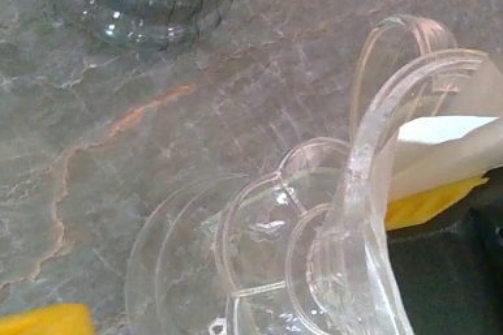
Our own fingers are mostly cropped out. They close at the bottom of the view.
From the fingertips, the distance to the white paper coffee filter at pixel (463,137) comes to 0.066 meters.
